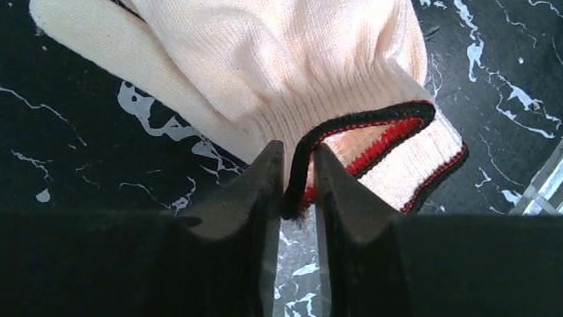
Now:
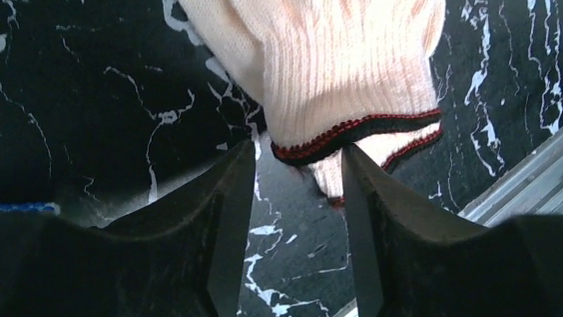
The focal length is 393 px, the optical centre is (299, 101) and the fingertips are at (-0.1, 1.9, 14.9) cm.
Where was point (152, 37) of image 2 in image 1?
[142, 148]
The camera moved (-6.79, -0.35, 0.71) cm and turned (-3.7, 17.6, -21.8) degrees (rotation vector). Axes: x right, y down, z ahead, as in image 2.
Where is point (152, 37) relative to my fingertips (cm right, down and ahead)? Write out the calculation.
Same point in image 1: (142, 148)
Lens distortion: small
Corrected for the turn = (142, 148) rotated by (3.7, -17.6, 21.8) degrees = (-23, 30)
Disparity in x = -23 - 152 = -175 px
Pixels from centre = -23 - 299 = -322 px
Depth = (focal length × move right - pixels from centre × move ahead) / disparity = (393 × (-6.79) - (-322) × 0.71) / (-175) = (-2668.47 - (-228.62)) / (-175) = -2439.85 / (-175) = 13.9 cm
Right of the camera = (x - centre x) × depth / focal length = (152 - 299) × 13.9 / 393 = -5.2 cm
Down from the camera = (y - centre y) × depth / focal length = (37 - 101) × 13.9 / 393 = -2.3 cm
From the fingertips = (right, down, depth) - fingertips = (-5.2, -2.3, 13.9) - (-0.1, 1.9, 14.9) = (-5.1, -4.2, -1.0) cm
Is that point where the fingertips would close? no
